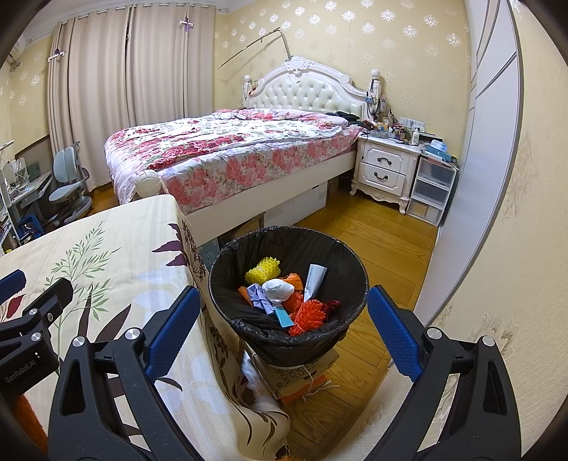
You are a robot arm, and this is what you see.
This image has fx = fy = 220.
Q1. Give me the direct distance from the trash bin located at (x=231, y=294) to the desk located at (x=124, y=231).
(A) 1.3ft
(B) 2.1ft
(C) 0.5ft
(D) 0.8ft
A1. (D)

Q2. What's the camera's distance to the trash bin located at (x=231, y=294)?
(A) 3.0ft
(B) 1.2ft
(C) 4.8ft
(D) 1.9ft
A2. (B)

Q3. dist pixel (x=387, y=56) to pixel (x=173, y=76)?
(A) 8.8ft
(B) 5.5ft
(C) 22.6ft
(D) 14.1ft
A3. (A)

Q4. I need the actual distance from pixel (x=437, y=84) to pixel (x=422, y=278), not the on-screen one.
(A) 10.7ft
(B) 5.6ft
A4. (B)

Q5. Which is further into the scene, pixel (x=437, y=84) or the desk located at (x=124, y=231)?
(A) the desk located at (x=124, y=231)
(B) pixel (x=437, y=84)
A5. (B)

